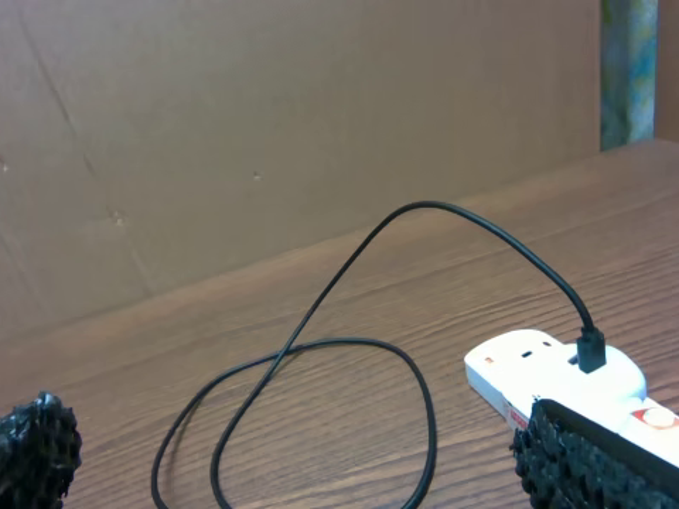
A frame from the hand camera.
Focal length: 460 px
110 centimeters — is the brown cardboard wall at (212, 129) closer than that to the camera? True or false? true
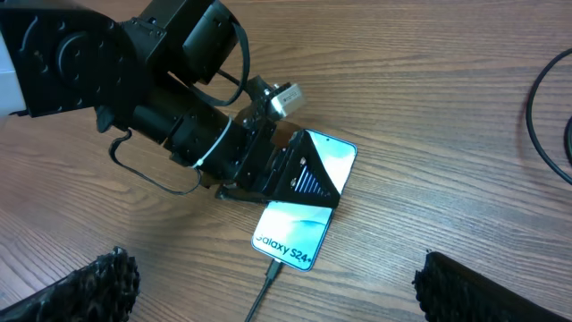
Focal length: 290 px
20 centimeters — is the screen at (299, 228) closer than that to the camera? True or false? false
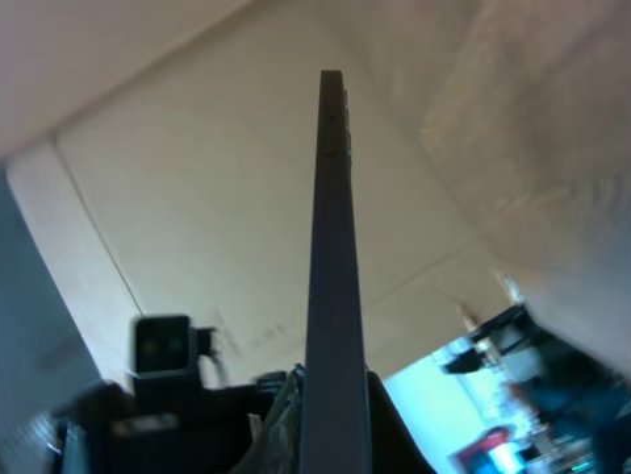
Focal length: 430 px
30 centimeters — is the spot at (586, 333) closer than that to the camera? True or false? false
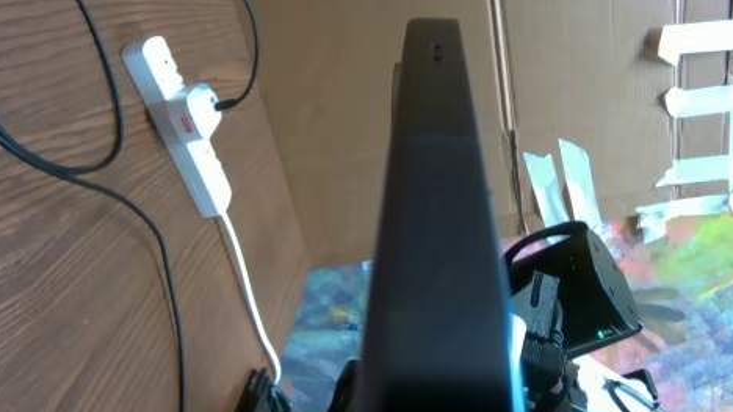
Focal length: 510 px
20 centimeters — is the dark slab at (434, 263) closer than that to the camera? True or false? true
